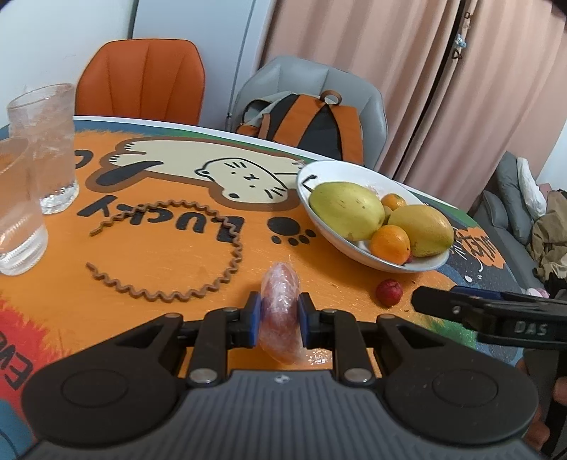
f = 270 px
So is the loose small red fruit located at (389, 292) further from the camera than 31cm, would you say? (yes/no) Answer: no
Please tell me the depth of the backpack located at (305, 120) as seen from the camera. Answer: about 66.6cm
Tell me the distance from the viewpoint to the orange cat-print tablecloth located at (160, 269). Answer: about 20.1cm
